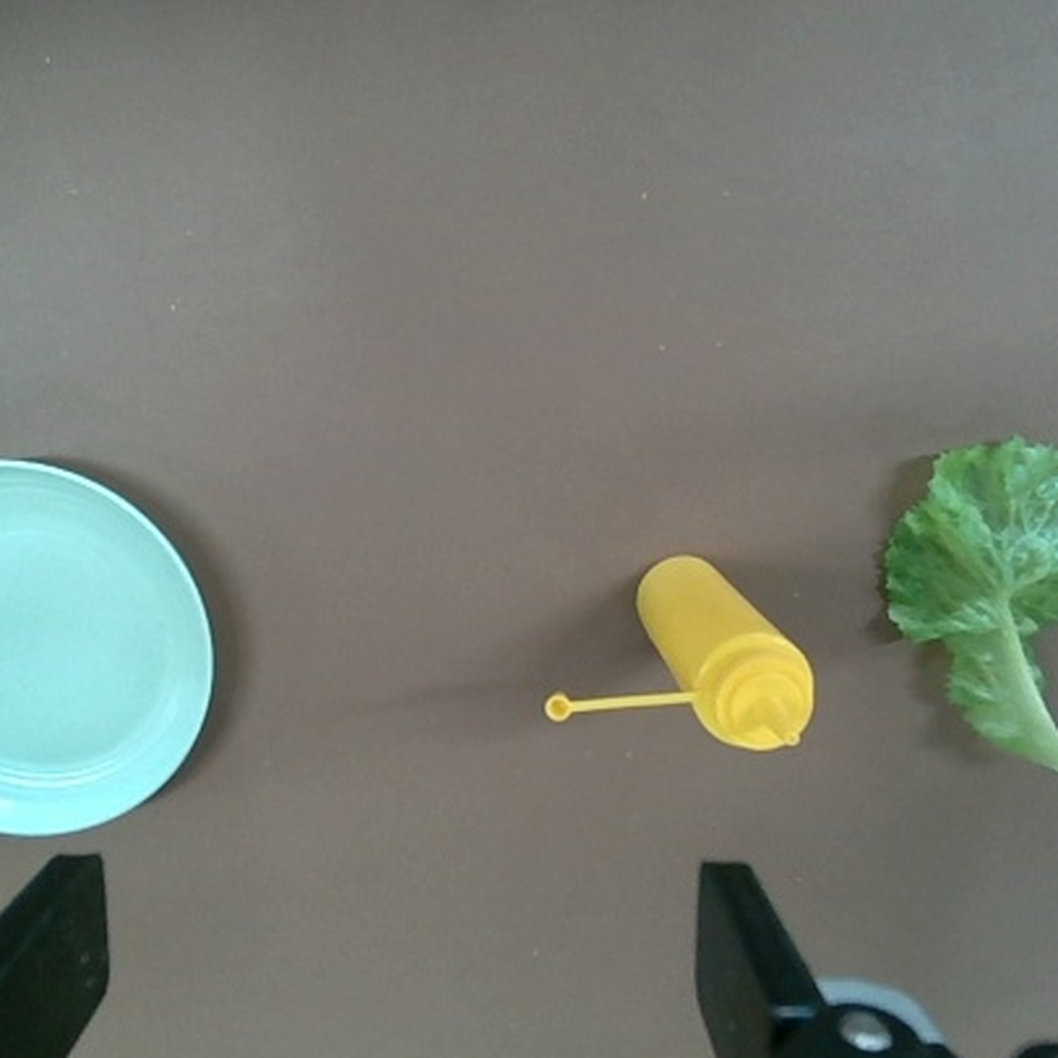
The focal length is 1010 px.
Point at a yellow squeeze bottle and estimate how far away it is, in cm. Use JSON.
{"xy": [746, 681], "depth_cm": 38.5}
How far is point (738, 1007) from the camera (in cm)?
12.5
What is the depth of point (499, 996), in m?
0.578
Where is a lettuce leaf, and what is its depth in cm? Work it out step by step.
Pixel: (996, 553)
Edge pixels: (967, 714), (1021, 438)
Size in pixels = sqrt((1021 - 967)^2 + (714 - 438)^2) = 281 px
Physical size: about 14.5 cm
Distance = focal length * physical size / size in pixels = 1010 * 14.5 / 281 = 52.1 cm
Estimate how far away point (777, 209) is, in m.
0.493
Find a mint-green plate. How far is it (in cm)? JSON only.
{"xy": [11, 624], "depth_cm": 52.5}
